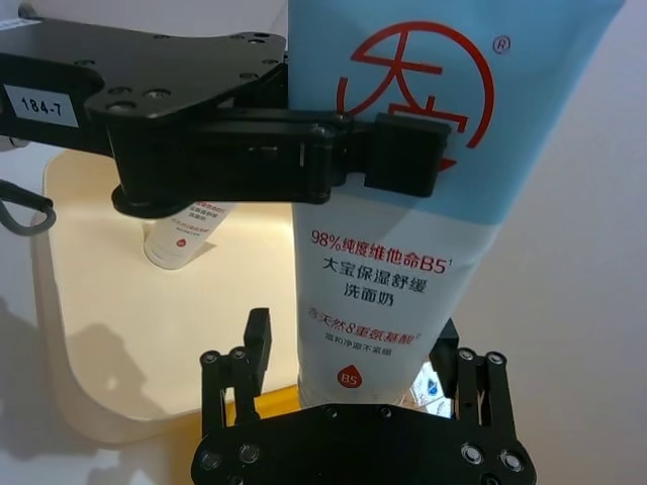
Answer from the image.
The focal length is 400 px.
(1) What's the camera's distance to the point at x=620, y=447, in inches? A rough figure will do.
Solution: 13 in
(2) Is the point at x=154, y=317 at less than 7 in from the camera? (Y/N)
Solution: N
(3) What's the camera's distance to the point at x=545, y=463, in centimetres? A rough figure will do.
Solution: 36 cm
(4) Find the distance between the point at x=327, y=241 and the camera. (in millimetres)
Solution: 117 mm
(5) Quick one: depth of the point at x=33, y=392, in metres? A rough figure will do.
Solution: 0.28 m
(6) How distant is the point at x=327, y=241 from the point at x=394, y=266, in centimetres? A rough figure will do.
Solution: 2 cm
